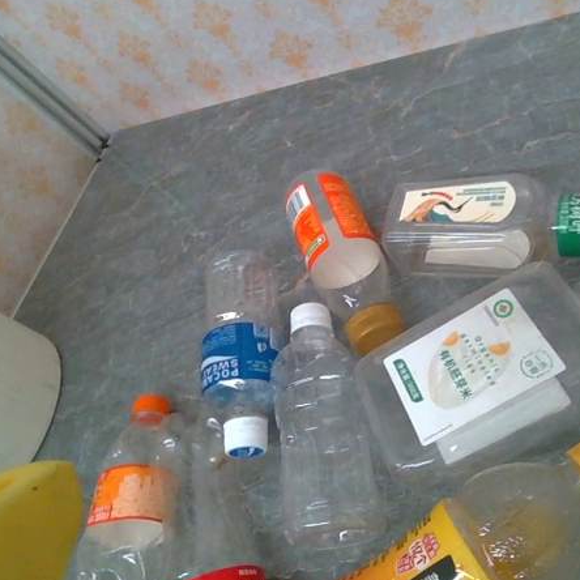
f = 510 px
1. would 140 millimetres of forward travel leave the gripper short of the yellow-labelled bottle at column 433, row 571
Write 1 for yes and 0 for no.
0
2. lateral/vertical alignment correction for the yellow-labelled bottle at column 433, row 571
Shift it 46 millimetres to the right and 149 millimetres down.
